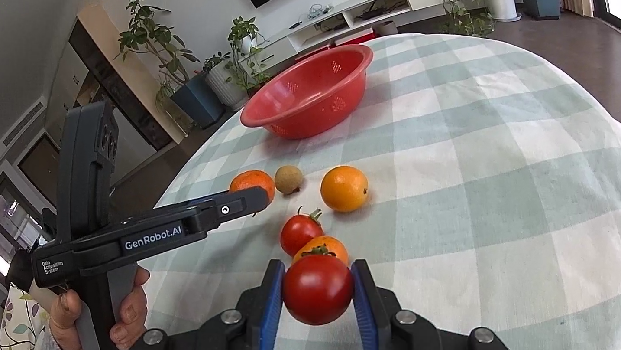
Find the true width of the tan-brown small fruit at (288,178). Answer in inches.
1 inch

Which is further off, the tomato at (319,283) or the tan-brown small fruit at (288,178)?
the tan-brown small fruit

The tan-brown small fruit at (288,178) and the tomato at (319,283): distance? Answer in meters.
0.16 meters

